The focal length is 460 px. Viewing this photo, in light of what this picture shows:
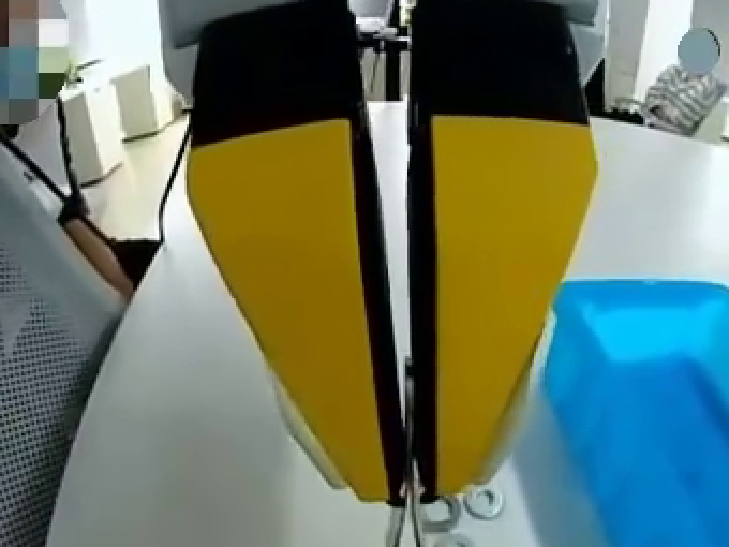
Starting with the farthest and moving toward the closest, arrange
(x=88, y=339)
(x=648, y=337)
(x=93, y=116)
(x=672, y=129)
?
(x=93, y=116), (x=672, y=129), (x=88, y=339), (x=648, y=337)

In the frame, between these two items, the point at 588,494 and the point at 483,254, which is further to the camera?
the point at 588,494

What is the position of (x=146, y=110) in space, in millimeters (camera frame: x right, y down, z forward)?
(-1956, -1565, 3604)

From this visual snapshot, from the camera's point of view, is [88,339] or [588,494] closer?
[588,494]

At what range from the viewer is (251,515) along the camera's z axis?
6.09 inches

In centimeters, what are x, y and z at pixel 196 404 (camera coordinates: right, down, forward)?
(-8.4, 6.0, 20.5)

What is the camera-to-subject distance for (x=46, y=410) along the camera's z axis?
20.3 centimetres

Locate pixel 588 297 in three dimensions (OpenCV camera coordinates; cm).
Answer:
(10.0, 0.7, 18.7)

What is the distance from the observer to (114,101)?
3.044 meters

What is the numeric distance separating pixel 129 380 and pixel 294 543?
135mm

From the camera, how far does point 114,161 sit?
10.238ft

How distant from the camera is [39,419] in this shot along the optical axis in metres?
0.196

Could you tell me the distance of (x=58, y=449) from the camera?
0.200 m

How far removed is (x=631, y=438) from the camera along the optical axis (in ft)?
0.412

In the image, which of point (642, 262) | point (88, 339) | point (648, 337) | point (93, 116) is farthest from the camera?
point (93, 116)

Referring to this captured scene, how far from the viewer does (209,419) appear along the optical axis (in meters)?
0.197

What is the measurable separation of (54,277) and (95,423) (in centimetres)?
10.2

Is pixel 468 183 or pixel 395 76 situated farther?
pixel 395 76

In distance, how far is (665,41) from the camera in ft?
9.856

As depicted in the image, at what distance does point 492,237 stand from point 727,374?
23.0 cm

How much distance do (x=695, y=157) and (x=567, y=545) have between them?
2.480 ft

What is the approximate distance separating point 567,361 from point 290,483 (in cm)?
12.7

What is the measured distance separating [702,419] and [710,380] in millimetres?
30
